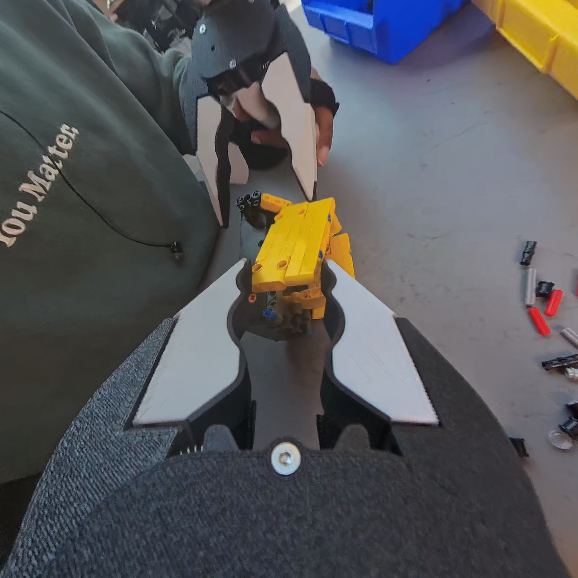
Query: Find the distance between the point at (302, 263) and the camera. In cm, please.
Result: around 13.5 cm
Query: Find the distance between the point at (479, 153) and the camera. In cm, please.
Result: around 21.3 cm
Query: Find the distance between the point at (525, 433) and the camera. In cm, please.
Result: around 13.9 cm
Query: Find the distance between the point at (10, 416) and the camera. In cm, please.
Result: around 20.2 cm
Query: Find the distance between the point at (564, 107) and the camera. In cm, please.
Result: around 19.4 cm
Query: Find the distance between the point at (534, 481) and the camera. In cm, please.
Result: around 13.1 cm
